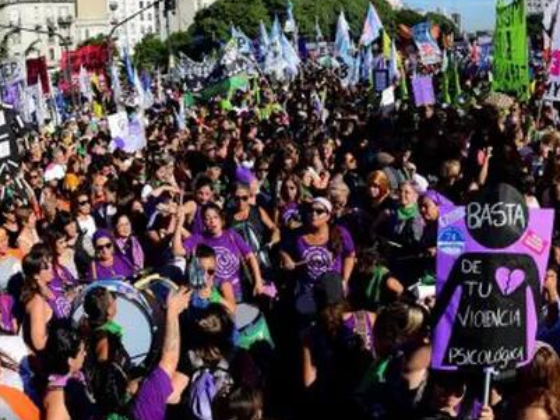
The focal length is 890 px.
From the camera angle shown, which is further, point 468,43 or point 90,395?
point 468,43

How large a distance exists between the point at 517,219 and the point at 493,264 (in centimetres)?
25

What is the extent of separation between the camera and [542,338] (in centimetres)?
534

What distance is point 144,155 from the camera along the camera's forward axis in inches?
611

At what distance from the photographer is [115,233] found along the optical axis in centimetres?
862

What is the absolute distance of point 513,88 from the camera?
1898 centimetres

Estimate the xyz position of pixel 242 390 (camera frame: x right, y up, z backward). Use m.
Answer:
(-0.16, -0.82, -4.12)

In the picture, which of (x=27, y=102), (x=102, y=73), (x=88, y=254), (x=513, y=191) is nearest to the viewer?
(x=513, y=191)

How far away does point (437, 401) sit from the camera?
4231 millimetres

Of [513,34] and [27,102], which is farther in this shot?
[27,102]

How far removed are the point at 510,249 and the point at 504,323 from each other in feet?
1.23

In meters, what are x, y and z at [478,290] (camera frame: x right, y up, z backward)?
(0.95, -0.39, -4.18)

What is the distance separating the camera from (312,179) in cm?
942

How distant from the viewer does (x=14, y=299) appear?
26.1ft

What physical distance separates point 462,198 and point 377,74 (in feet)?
53.1

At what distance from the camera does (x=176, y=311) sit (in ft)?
17.5

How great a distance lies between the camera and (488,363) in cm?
403

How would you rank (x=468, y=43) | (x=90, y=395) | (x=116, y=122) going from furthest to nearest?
(x=468, y=43), (x=116, y=122), (x=90, y=395)

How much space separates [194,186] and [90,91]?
2556cm

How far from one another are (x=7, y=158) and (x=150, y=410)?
29.3ft

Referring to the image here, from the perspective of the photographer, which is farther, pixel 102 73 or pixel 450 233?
pixel 102 73

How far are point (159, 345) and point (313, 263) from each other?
5.80ft

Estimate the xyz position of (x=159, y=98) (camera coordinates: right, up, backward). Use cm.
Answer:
(-457, 436, -3569)
